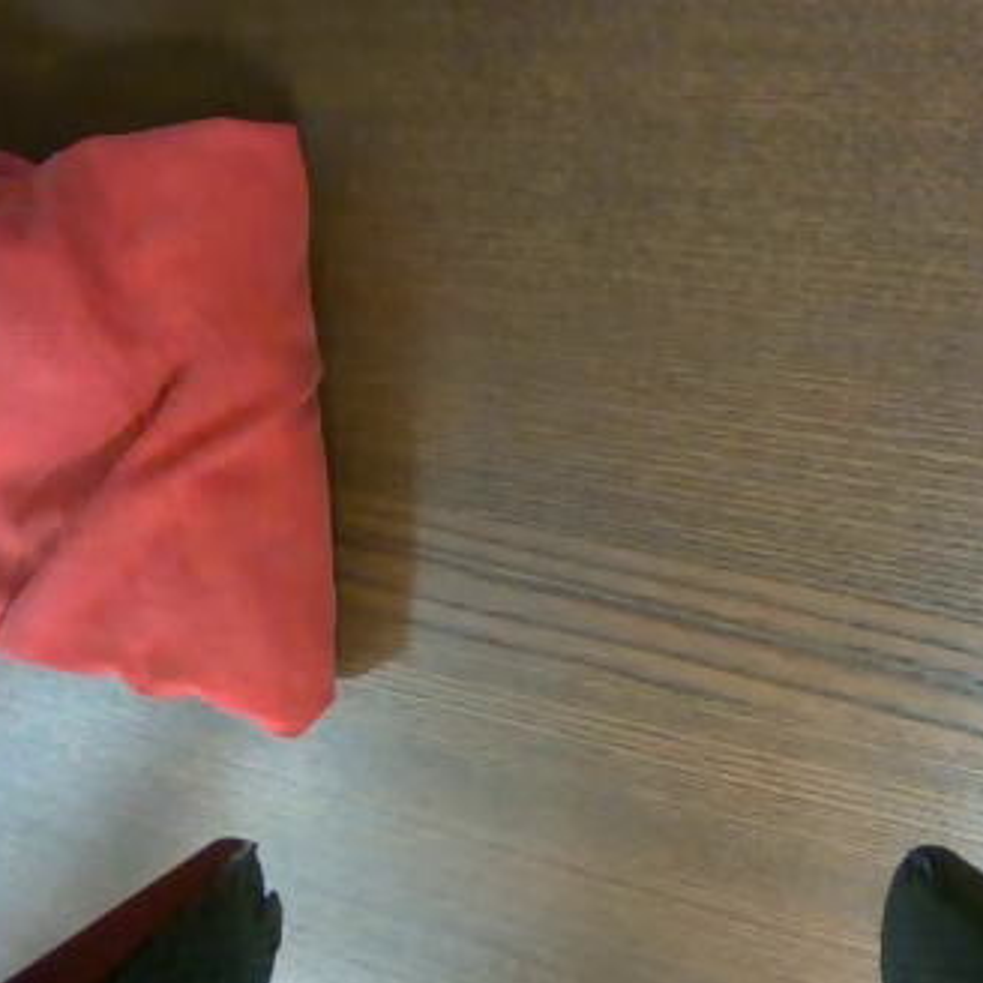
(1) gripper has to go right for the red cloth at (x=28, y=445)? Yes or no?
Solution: No.
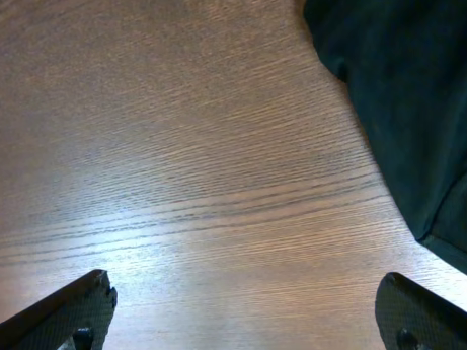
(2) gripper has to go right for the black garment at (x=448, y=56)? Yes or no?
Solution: Yes.
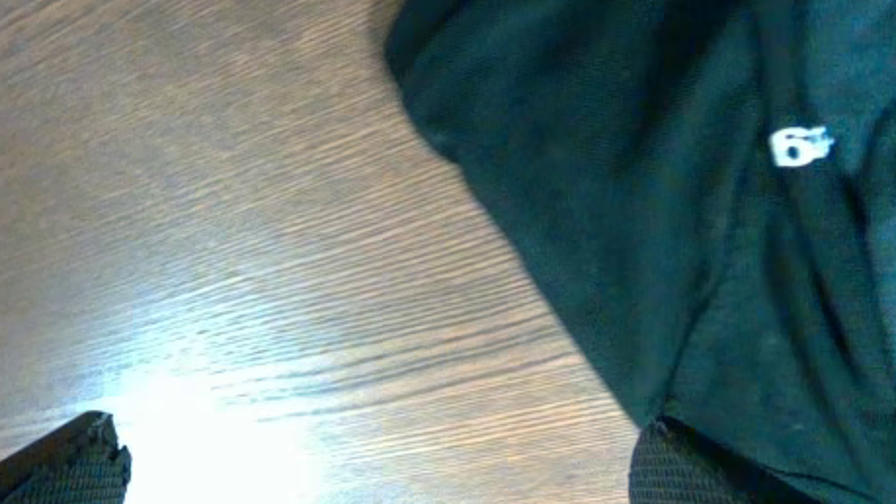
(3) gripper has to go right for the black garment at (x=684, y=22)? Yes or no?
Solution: Yes.
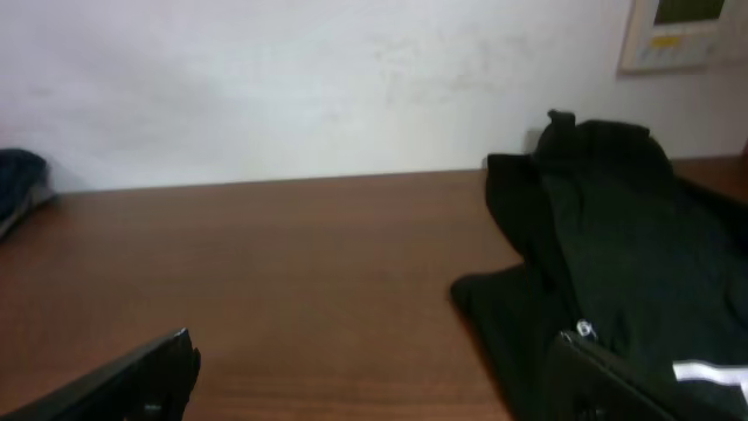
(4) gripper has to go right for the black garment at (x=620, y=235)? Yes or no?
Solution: Yes.
